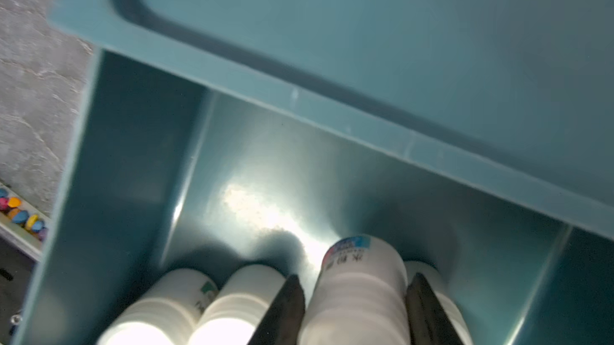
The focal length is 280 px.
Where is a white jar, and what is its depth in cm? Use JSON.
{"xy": [353, 335], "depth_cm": 7.2}
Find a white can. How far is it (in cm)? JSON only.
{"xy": [232, 316], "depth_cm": 10.6}
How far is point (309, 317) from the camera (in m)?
0.076
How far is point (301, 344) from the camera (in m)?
0.073
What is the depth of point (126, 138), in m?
0.089
